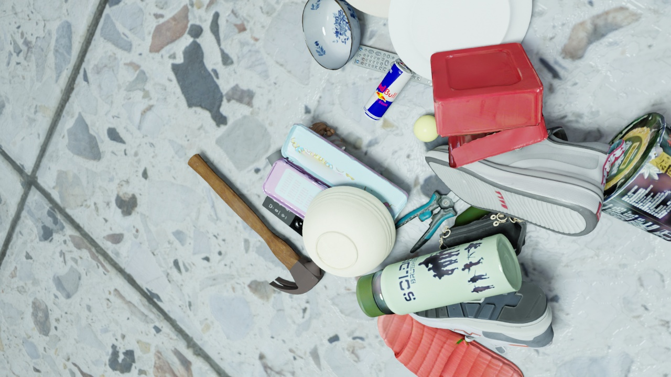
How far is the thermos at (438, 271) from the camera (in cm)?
68.3
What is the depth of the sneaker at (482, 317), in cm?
71.3
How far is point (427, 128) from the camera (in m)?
0.701
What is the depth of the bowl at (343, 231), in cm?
74.2
